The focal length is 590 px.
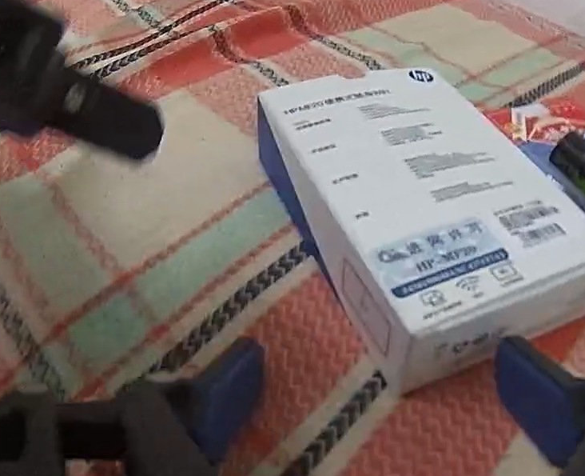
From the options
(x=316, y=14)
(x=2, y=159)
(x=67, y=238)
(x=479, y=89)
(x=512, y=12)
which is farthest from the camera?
(x=512, y=12)

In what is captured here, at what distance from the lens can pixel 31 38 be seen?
95mm

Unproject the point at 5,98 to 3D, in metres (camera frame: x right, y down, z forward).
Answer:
(-0.053, -0.024, 0.098)

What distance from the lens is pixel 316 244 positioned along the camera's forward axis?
18.8cm

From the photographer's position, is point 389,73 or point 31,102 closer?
point 31,102

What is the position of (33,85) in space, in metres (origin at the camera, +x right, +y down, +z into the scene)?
(-0.049, -0.027, 0.100)

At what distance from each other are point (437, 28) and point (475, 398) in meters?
0.25

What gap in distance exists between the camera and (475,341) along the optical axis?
5.93 inches

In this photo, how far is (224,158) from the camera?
23.2 centimetres

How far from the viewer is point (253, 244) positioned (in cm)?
19.9

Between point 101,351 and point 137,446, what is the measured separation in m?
0.10

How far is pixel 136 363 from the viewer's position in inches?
6.49

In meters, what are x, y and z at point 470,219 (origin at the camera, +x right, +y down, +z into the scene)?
(0.050, -0.005, 0.163)

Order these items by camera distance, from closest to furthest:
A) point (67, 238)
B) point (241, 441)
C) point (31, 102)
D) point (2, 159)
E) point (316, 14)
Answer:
point (31, 102) → point (241, 441) → point (67, 238) → point (2, 159) → point (316, 14)

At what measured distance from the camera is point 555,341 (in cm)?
17.0

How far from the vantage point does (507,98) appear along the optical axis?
276mm

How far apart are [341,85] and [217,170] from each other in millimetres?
57

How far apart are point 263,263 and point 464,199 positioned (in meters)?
0.07

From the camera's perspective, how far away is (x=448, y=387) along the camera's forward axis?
0.16 meters

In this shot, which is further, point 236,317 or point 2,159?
point 2,159

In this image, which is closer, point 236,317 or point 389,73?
point 236,317

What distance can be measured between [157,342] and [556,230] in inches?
4.74

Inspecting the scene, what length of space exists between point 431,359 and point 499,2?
33.3 centimetres
